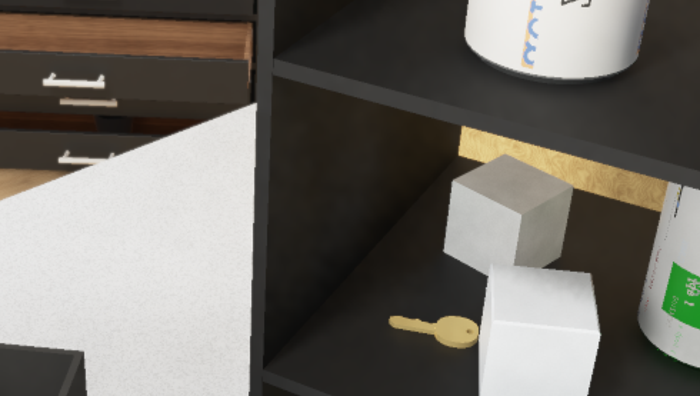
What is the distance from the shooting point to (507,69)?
1.673 feet

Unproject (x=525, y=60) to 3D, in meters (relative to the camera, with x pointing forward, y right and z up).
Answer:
(0.504, 0.071, 0.056)

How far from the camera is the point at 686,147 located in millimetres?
469

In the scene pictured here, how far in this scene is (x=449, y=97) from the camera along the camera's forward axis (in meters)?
0.493

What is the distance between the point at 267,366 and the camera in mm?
604

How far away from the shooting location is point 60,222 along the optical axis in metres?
1.025

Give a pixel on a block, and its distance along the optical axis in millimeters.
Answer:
(537, 338), 568 millimeters

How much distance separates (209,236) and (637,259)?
0.421 m

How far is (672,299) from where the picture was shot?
2.015 feet

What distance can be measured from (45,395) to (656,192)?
1.730 ft

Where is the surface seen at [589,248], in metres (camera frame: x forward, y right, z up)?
(0.717, 0.138, -0.029)

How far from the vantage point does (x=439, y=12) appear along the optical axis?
57.0 centimetres

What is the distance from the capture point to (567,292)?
0.590 m

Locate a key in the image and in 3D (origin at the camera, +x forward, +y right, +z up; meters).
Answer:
[443,329], at (0.634, 0.048, -0.068)
